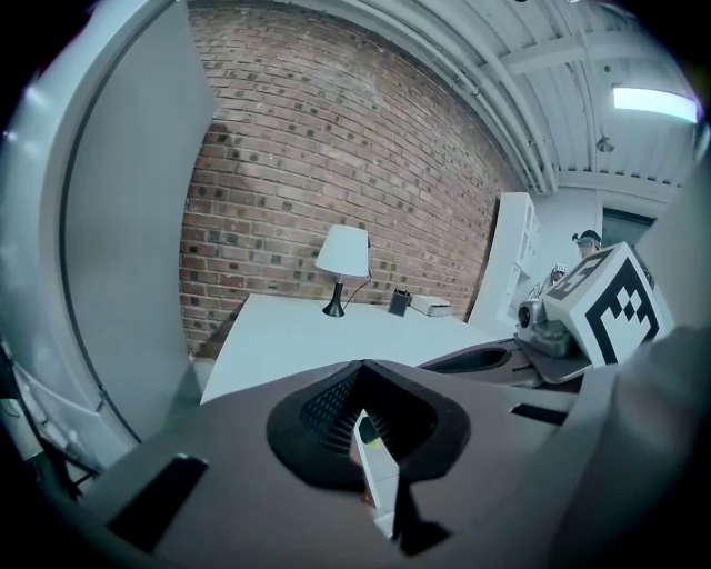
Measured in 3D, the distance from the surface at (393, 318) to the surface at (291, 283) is 51.2 centimetres.
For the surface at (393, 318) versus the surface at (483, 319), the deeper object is the surface at (483, 319).
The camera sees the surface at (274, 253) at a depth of 67.0 centimetres.
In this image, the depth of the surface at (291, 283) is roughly 73.5 centimetres.
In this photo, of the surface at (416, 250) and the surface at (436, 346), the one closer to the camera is the surface at (436, 346).
